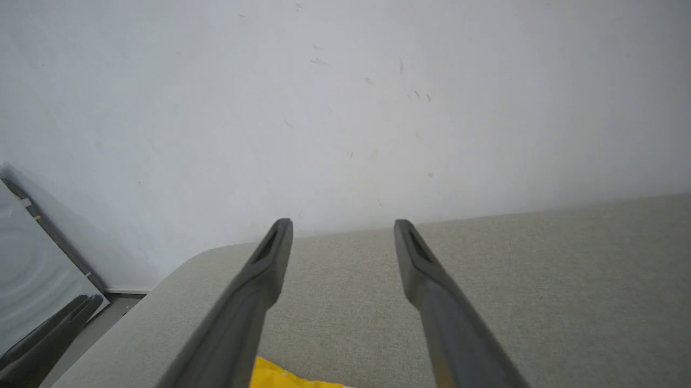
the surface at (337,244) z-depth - 0.47m
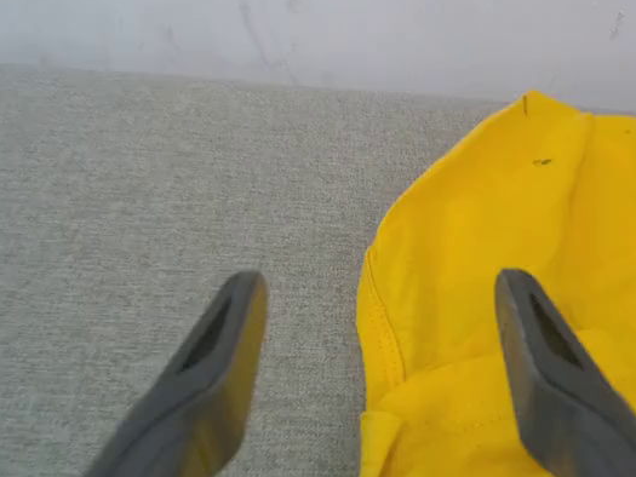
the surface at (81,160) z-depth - 0.27m
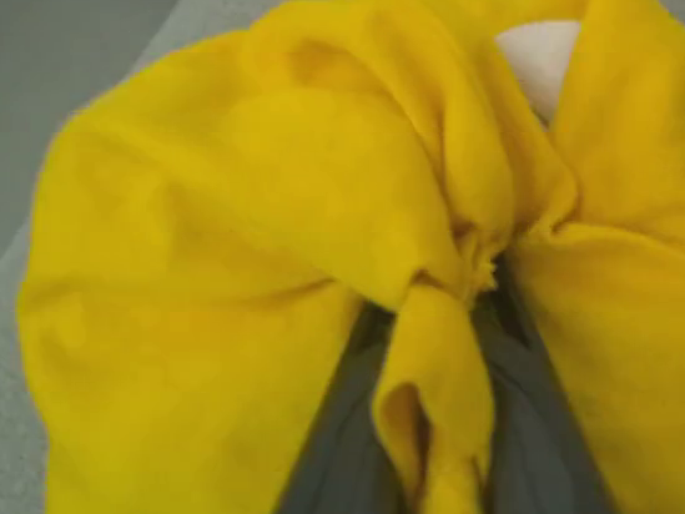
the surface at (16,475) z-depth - 0.21m
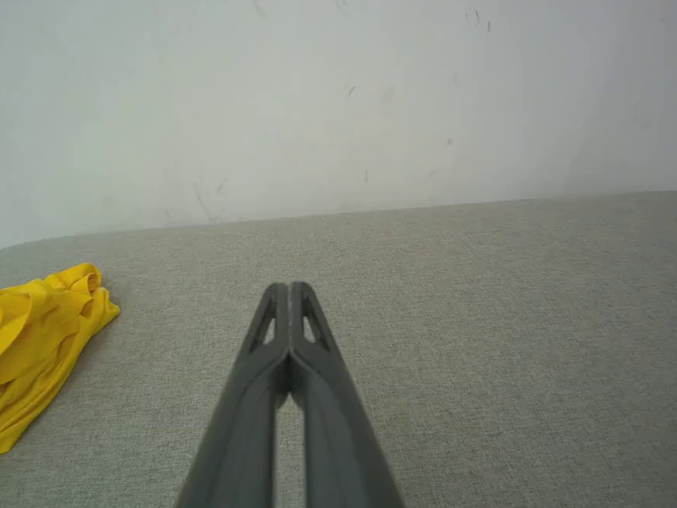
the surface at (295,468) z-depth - 0.21m
